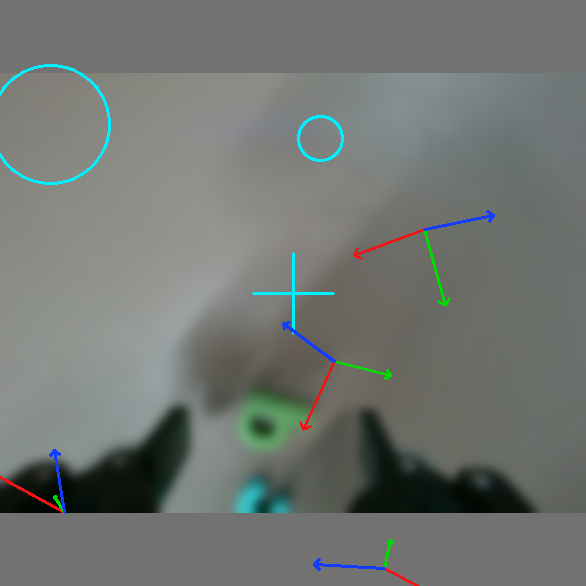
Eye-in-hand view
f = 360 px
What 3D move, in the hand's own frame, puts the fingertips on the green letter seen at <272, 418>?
Left by 0 mm, then up by 6 mm, then back by 1 mm.
